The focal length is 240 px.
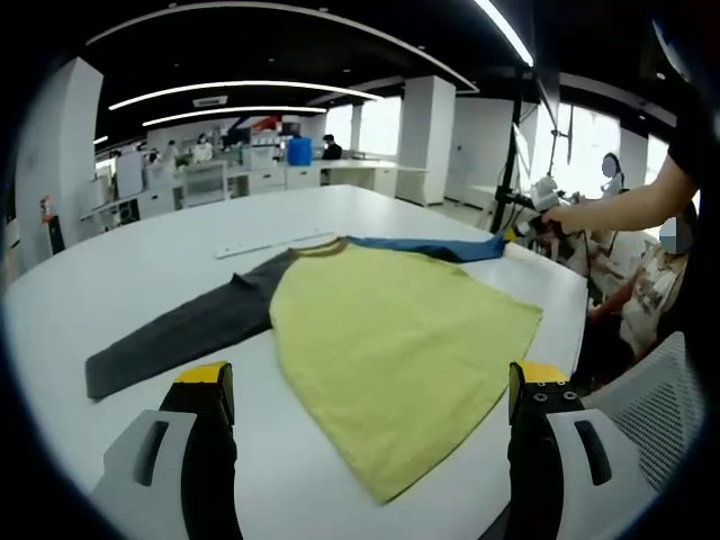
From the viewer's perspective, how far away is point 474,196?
4.518m

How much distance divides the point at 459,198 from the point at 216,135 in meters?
5.957

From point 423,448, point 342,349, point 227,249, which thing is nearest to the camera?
point 423,448

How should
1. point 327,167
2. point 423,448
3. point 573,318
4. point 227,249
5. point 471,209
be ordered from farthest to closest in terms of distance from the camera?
point 471,209 → point 327,167 → point 227,249 → point 573,318 → point 423,448

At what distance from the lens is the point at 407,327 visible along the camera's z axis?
29.5cm

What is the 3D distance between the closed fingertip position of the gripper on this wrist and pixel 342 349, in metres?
0.140

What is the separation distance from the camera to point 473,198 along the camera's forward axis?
4555 millimetres

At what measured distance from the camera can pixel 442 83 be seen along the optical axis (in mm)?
3335

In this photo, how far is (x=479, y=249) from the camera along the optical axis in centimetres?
54.8

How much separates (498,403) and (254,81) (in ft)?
17.399

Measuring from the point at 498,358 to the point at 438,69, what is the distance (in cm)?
458.8

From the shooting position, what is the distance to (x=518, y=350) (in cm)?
25.7

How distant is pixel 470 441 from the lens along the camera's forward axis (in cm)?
15.7

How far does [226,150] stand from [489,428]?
6125 mm

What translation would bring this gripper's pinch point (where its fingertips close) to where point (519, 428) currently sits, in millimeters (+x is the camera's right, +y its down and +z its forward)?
(56, 8, -66)

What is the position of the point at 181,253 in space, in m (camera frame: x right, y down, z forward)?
(-0.438, -0.029, 0.426)

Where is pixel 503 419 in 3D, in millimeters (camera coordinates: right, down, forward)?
(131, 151, 174)

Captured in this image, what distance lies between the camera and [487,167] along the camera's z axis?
13.353 feet

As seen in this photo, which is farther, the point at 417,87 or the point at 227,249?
the point at 417,87

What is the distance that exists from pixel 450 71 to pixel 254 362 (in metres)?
4.540

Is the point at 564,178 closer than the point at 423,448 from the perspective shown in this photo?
No

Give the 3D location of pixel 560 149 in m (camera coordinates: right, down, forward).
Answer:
(3.116, -1.921, 2.623)

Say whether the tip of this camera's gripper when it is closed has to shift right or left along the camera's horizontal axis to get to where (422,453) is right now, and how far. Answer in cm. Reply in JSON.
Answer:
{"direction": "right", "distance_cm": 4.5}

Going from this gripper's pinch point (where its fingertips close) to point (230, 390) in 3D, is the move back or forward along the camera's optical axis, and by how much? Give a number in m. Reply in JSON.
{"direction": "back", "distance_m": 0.034}

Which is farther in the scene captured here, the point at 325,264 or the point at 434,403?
the point at 325,264

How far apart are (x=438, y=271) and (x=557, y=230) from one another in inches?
11.64

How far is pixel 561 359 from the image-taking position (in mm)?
234
